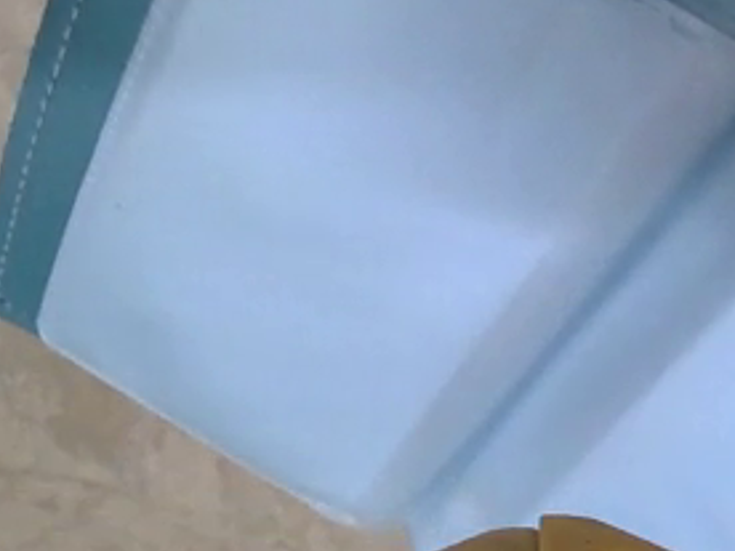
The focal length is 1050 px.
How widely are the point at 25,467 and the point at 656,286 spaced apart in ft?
0.510

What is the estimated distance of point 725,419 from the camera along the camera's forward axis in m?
0.124

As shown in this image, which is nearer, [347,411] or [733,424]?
[733,424]

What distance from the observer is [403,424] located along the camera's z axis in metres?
0.152

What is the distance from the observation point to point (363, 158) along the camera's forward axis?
0.443 ft

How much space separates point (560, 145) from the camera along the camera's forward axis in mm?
120

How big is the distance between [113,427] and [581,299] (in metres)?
0.112

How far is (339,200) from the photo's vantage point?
14.0cm

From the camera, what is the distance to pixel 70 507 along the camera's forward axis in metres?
0.228

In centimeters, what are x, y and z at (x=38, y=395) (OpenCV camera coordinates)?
(-6.3, 2.3, 22.0)

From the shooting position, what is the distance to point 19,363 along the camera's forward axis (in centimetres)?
22.0

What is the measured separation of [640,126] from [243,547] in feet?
0.394

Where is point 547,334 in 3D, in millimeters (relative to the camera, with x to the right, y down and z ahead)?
(23, 7, 133)

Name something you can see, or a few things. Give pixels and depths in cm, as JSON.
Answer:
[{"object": "pockets", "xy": [624, 280], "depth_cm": 12.4}]

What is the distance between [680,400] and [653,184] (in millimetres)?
28

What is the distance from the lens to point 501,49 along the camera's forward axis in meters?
0.117

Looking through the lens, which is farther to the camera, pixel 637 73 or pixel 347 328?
pixel 347 328
